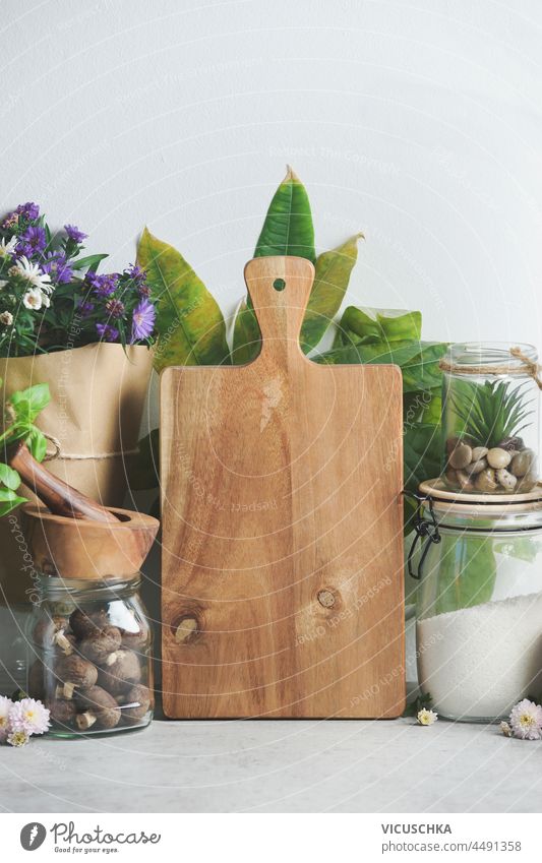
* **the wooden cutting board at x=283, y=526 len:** 1.3 ft
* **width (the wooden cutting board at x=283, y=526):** 0.7 ft
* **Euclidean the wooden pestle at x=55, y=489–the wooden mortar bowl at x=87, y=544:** 0.2 ft
